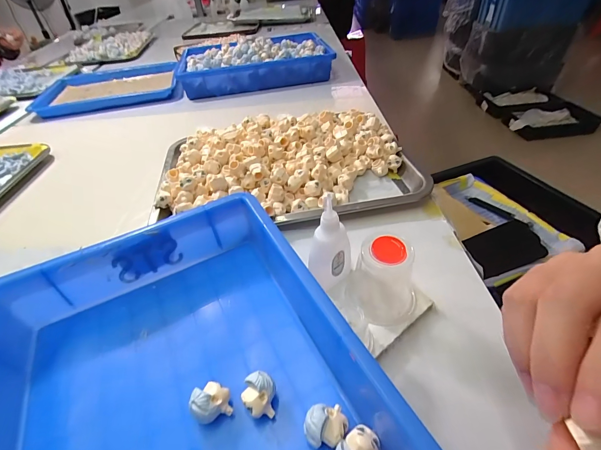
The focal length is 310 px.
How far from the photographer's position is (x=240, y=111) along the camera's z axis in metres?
0.676

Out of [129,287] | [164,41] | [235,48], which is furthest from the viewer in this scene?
[164,41]

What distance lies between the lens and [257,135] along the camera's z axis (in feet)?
1.441

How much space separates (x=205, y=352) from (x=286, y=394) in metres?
0.073

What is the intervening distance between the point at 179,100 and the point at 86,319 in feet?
1.884

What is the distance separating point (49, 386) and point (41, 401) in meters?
0.011

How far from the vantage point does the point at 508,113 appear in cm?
197.7

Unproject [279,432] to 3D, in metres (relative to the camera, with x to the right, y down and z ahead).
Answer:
(-0.015, 0.143, 0.218)

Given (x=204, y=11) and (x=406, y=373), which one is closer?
(x=406, y=373)

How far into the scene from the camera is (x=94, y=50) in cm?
97.5

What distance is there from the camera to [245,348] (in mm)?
257

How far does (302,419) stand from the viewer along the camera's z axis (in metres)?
0.224

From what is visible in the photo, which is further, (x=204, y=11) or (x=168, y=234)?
(x=204, y=11)

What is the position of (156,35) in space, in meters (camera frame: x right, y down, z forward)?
(-0.559, -0.733, 1.148)

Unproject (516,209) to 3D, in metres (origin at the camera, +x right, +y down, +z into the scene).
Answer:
(0.422, -0.032, 0.628)

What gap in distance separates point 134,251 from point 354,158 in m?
0.302

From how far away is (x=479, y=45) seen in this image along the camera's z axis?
2.133m

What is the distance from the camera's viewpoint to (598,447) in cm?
12.0

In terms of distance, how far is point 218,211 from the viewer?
31.2cm

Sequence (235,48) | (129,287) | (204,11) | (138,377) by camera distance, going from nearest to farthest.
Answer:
(138,377) < (129,287) < (235,48) < (204,11)

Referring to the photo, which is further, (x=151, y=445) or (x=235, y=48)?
(x=235, y=48)

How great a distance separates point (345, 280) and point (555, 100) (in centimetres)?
246.0

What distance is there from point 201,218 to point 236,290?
0.261ft
